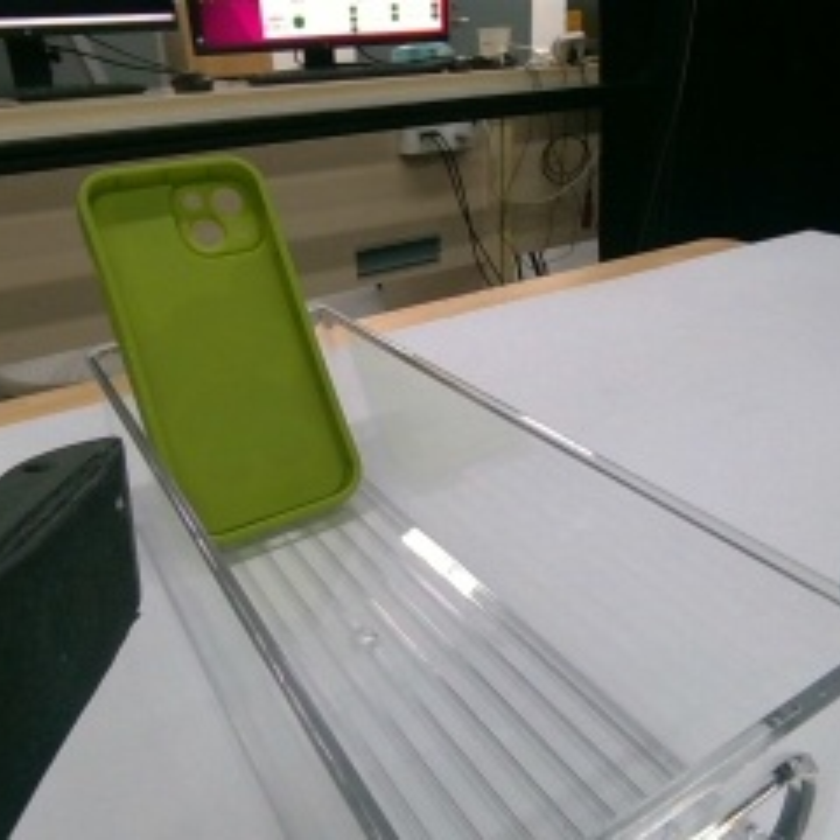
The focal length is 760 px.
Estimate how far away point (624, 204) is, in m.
1.604
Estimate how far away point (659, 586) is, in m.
0.185
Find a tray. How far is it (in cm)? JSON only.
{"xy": [568, 670], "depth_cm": 22.8}
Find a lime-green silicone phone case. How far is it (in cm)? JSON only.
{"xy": [229, 376], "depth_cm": 30.3}
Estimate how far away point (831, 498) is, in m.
0.305
